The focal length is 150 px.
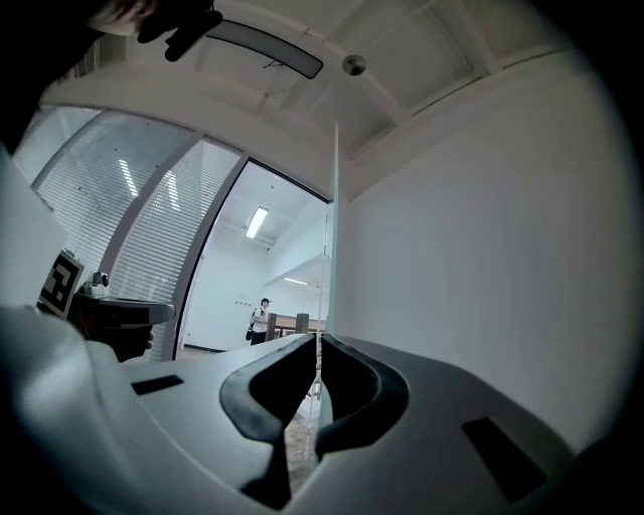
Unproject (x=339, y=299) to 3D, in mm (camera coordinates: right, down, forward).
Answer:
(159, 335, 1177)

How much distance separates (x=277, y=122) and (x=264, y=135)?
0.437 metres

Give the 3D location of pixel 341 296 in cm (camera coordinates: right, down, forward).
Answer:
(17.8, 31.6, 119.8)

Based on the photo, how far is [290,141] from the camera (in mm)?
1427

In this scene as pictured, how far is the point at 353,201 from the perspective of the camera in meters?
1.665

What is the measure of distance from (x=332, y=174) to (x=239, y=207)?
9.007 feet

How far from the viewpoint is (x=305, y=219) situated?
317.4 cm

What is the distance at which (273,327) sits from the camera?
2.976 meters

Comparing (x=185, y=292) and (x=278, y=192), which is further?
(x=278, y=192)

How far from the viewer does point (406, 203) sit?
1.088 metres

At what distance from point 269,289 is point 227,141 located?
4.060m

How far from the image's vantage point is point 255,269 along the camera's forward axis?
4382 millimetres

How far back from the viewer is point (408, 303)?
0.873 meters

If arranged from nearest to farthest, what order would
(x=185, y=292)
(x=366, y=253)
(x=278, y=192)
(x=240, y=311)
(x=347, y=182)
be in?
(x=185, y=292) < (x=366, y=253) < (x=347, y=182) < (x=278, y=192) < (x=240, y=311)

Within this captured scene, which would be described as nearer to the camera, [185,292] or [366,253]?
[185,292]

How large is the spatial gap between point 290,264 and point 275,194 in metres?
1.560

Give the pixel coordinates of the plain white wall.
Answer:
(483, 250)

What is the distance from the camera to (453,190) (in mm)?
780
